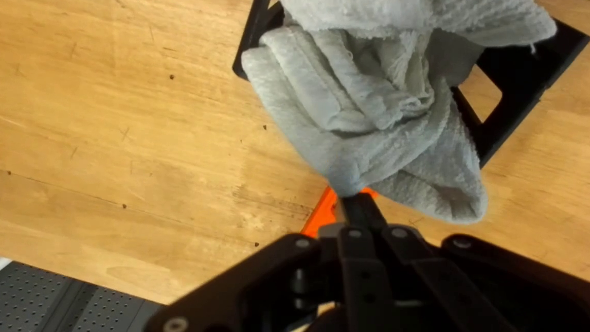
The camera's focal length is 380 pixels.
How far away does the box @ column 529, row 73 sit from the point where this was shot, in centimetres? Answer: ~17.1 cm.
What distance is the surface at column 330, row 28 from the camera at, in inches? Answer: ~6.2 in.
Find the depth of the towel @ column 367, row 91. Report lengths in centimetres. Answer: ~15.9 cm.
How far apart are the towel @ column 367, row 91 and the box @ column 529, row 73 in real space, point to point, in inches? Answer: ~3.0 in.
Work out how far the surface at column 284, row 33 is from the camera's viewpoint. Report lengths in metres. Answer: ~0.167 m.
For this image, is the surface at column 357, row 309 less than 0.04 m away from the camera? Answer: Nope.
